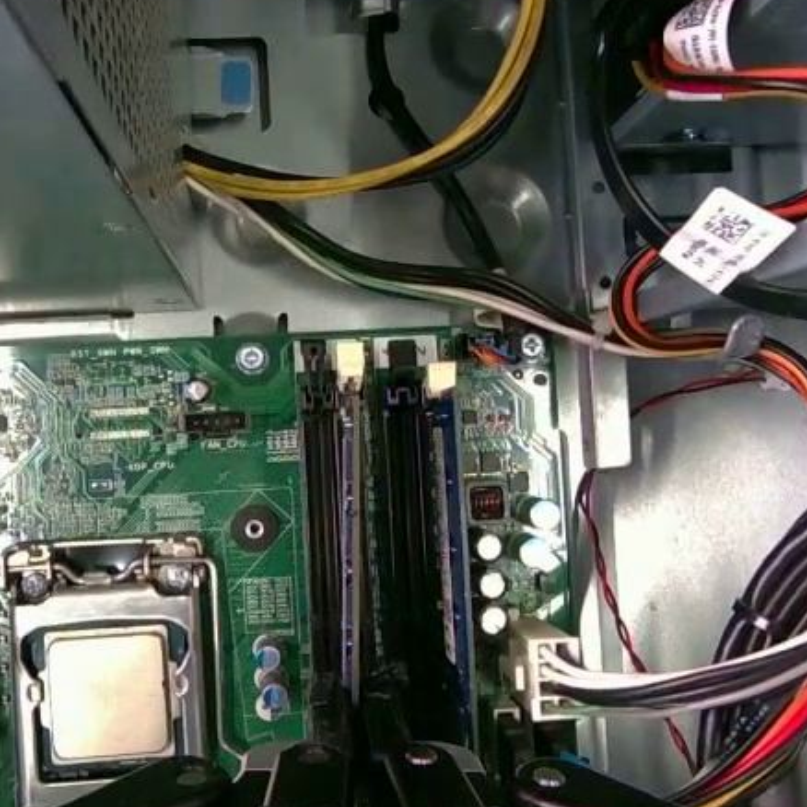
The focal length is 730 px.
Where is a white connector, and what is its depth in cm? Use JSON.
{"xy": [533, 636], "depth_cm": 16.8}
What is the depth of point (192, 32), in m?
0.20
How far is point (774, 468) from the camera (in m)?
0.21
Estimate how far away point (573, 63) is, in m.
0.20
